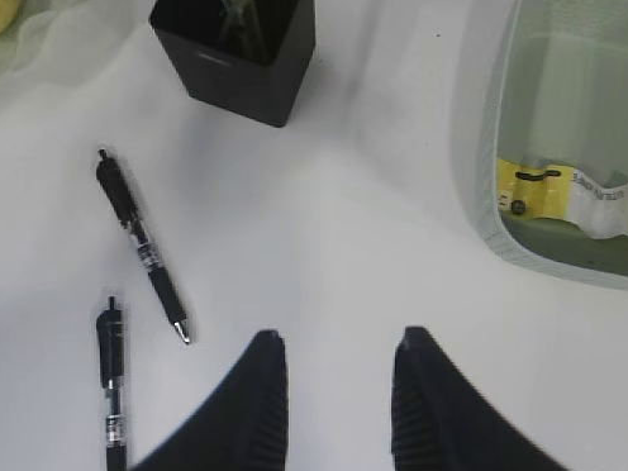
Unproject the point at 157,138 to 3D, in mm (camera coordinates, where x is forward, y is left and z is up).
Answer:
(447, 111, 69)

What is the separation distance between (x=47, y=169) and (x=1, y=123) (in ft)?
0.159

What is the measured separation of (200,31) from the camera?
15.93 inches

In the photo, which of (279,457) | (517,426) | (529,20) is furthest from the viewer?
(529,20)

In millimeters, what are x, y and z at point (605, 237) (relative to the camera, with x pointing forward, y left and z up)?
(406, -193, -1)

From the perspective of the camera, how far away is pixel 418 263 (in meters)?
0.424

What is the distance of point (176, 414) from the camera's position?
0.412 metres

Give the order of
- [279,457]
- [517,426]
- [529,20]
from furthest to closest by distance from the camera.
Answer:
[529,20] → [517,426] → [279,457]

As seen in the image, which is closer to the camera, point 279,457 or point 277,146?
point 279,457

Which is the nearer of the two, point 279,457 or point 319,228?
point 279,457

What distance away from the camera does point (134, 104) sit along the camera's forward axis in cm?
45.2

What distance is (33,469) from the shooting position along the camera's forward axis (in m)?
0.410

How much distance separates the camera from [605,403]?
0.403 m

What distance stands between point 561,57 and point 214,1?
0.824 feet

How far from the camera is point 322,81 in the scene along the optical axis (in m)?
0.452

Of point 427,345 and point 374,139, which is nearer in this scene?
point 427,345

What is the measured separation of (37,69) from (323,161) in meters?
0.218

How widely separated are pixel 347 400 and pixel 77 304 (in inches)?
7.49

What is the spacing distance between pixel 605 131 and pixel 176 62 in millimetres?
300

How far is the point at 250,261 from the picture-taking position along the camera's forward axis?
1.405ft

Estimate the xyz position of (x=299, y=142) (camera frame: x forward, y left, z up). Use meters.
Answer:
(0.443, 0.010, 0.067)

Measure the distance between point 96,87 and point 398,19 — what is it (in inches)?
8.88

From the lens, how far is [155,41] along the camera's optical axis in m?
0.461
